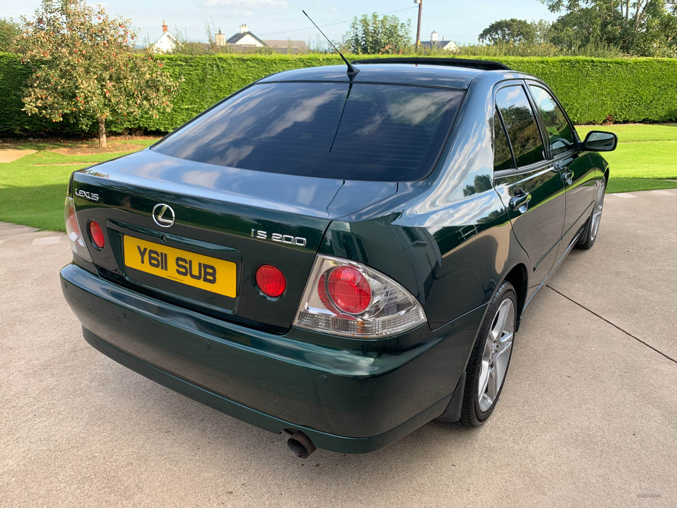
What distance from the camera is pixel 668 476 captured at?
6.99ft

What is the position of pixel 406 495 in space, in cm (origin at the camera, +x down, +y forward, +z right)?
(93, 203, 26)

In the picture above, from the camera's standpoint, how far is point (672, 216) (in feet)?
20.7

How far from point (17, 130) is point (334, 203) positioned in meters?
17.5

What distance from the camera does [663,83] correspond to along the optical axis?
21880mm

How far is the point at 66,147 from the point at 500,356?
16.0 meters

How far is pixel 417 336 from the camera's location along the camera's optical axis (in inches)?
67.7

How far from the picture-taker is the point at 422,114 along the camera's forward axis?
2.28 metres

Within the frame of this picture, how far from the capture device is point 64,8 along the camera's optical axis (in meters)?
13.9

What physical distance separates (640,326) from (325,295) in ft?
9.19

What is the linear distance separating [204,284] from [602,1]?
4012 centimetres

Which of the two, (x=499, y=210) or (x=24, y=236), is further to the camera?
(x=24, y=236)

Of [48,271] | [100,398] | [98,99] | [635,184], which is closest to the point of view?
[100,398]

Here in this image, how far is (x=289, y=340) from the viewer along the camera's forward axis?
171 cm

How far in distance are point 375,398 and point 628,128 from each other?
73.8 feet

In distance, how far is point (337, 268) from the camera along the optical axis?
1621 millimetres

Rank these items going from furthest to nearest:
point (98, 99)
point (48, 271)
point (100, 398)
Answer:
point (98, 99), point (48, 271), point (100, 398)

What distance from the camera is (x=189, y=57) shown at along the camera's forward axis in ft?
56.5

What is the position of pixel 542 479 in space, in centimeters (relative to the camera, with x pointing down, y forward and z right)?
(90, 211, 81)

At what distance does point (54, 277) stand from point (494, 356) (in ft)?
11.3

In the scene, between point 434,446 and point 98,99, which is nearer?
point 434,446

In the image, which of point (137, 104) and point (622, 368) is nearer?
point (622, 368)

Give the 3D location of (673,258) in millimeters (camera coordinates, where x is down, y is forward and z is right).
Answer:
(40, 4887, 3086)
